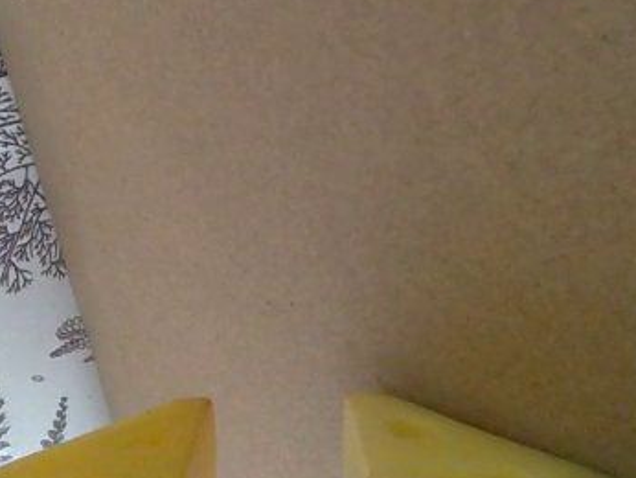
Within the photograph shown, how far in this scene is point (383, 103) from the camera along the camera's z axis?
80mm

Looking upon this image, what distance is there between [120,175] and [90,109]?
1.4 centimetres

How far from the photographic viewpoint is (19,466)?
0.074 m

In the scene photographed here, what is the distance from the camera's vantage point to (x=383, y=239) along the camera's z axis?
3.42 inches

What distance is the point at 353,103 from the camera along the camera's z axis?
8.3 centimetres

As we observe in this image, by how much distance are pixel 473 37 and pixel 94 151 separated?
90 mm

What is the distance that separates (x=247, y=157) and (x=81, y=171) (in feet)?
0.199

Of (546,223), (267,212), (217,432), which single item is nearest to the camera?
(546,223)

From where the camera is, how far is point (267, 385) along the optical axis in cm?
11.7

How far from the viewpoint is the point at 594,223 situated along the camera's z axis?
6.6cm

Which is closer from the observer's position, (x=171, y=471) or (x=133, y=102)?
(x=171, y=471)

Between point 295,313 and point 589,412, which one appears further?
point 295,313

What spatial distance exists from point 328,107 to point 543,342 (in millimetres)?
35

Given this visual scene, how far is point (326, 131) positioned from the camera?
8.8 cm

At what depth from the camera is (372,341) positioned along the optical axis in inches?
3.71

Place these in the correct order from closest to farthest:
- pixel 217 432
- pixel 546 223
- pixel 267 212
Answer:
pixel 546 223
pixel 267 212
pixel 217 432

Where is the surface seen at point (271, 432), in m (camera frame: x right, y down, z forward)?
(-0.008, 0.032, 0.122)

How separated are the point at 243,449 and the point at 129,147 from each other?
5.8cm

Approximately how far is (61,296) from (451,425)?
0.133m

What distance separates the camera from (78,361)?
0.194 meters

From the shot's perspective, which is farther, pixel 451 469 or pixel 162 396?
pixel 162 396

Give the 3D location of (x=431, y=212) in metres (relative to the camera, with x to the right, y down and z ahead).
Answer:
(0.012, -0.003, 0.080)

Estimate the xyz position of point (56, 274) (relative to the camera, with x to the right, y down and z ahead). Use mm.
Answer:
(-69, 9, 185)
